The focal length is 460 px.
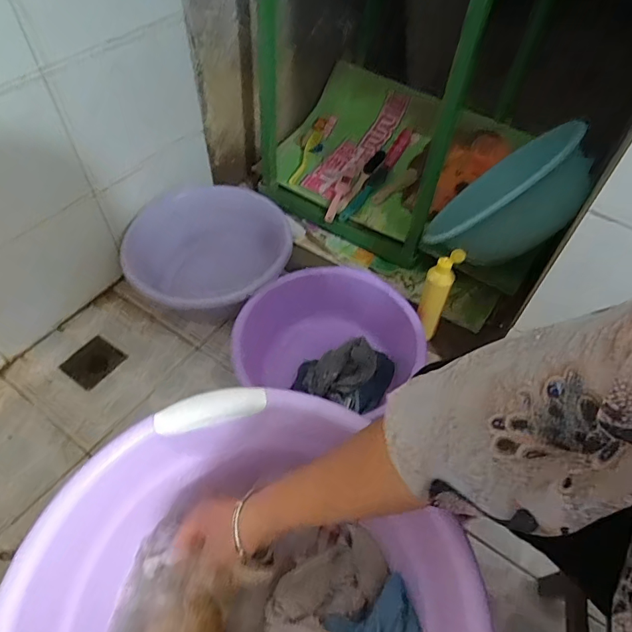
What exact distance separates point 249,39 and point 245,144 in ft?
0.802

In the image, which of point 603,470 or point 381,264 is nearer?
point 603,470

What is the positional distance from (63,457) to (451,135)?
111.7 cm

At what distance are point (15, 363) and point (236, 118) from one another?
0.776 meters

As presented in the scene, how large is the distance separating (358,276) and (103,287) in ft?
1.988

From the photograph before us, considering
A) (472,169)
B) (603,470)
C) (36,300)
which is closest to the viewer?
(603,470)

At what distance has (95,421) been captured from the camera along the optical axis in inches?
35.48

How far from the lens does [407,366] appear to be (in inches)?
40.70

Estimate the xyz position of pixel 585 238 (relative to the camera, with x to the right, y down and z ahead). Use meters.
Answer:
(0.352, -0.101, 0.598)

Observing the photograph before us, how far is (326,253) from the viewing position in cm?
117.1

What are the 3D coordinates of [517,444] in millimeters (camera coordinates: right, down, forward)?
(129, 82, 294)

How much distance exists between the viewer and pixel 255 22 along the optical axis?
3.496 ft

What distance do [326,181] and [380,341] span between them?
1.615 feet

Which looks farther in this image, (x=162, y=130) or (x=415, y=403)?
(x=162, y=130)

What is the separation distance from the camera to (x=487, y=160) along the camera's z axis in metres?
1.285

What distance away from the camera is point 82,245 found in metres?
1.009

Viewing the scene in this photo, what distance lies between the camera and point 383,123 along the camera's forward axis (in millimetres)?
1310

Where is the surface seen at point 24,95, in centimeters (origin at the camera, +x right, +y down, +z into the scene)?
(-50.5, -38.2, 79.4)

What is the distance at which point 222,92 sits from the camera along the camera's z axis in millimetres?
1127

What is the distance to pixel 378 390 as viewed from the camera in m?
0.908

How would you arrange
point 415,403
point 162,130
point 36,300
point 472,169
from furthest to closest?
point 472,169 > point 162,130 > point 36,300 > point 415,403

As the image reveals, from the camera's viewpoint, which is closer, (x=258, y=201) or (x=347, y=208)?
(x=258, y=201)

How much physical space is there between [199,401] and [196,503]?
0.517 feet
